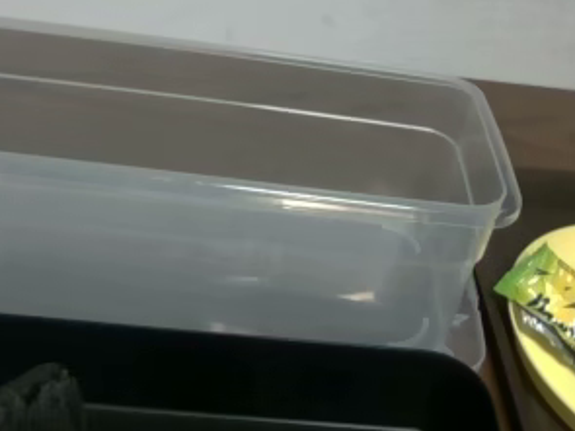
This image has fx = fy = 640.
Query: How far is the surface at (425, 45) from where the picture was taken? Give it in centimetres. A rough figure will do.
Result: I'd estimate 59 cm.
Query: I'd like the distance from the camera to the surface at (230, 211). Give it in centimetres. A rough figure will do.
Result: 26 cm or so.
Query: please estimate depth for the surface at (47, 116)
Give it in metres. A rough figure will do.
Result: Somewhere near 0.39 m.
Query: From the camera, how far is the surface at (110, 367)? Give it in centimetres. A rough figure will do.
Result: Estimated at 28 cm.
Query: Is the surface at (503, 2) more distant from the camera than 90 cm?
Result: No
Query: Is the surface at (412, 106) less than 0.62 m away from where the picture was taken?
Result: Yes
